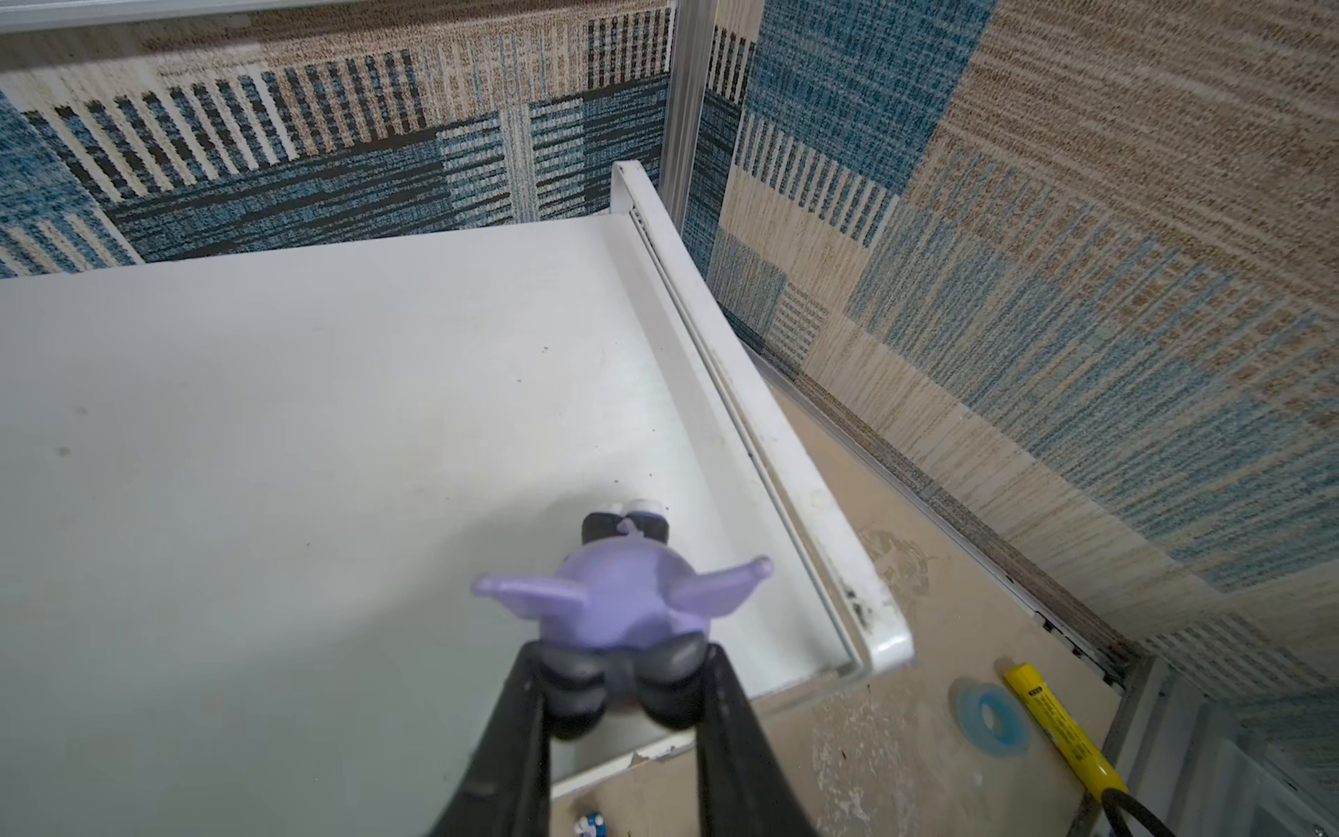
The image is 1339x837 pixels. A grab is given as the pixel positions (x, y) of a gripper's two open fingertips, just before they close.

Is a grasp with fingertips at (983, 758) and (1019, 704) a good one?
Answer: No

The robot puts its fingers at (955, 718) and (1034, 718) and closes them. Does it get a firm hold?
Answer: No

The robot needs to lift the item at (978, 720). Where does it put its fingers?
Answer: [[967, 669], [1011, 762]]

